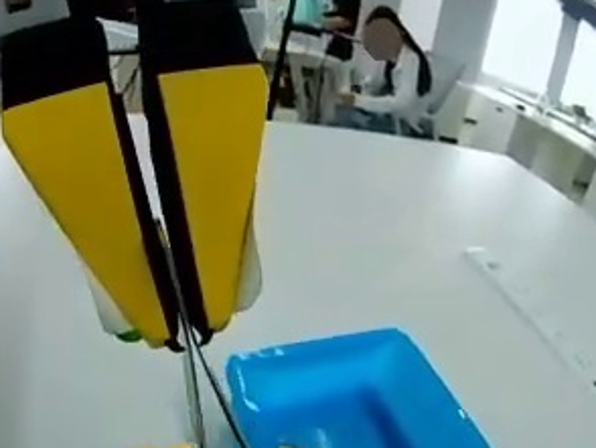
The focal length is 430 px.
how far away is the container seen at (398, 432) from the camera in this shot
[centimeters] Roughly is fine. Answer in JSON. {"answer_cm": 25}
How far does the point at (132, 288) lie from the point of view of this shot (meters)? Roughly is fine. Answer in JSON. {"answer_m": 0.06}
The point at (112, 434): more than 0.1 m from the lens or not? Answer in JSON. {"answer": true}
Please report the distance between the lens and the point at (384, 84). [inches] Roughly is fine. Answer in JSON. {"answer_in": 87}
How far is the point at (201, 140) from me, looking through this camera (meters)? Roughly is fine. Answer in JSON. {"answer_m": 0.07}
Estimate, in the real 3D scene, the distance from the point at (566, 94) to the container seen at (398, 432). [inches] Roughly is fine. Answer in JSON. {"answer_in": 236}
